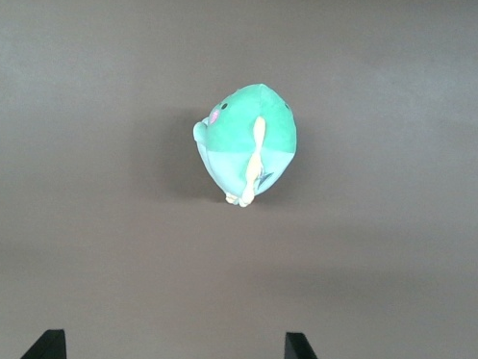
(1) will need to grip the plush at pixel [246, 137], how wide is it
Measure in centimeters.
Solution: Approximately 11.8 cm
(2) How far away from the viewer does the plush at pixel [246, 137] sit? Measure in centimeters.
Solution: Approximately 39.0 cm
